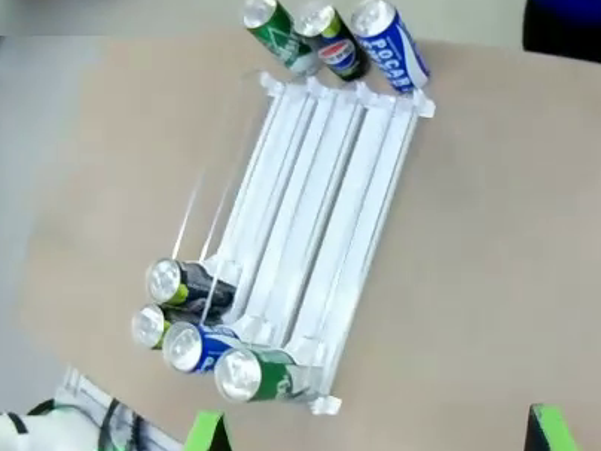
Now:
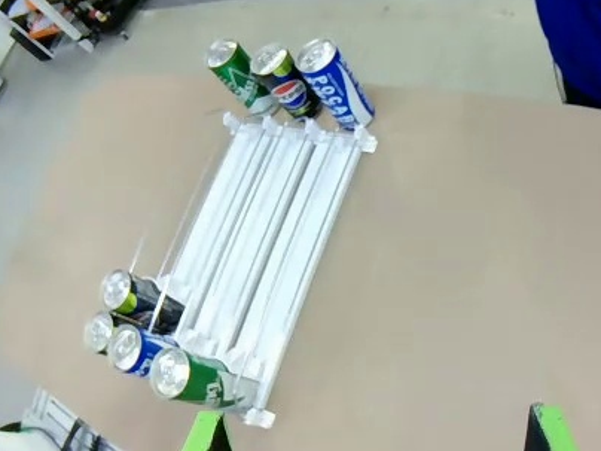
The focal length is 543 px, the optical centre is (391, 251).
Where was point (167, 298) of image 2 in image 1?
[218, 282]
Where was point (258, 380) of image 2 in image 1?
[321, 366]
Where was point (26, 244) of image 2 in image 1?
[47, 218]
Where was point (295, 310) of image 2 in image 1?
[357, 290]
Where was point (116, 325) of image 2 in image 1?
[169, 319]
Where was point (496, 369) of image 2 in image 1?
[571, 352]
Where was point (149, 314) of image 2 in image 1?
[201, 302]
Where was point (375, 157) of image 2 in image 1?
[433, 122]
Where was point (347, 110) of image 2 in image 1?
[403, 73]
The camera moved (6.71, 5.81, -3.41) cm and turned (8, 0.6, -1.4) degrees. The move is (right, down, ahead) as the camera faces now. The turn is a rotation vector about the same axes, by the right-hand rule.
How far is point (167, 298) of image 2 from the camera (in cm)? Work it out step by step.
Same point in image 1: (218, 282)
Lens distortion: too large to triangulate
Depth by eye ≈ 64.1 cm
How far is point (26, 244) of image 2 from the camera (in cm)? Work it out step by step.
Same point in image 1: (47, 218)
Lens distortion: too large to triangulate
Depth by eye ≈ 89.3 cm
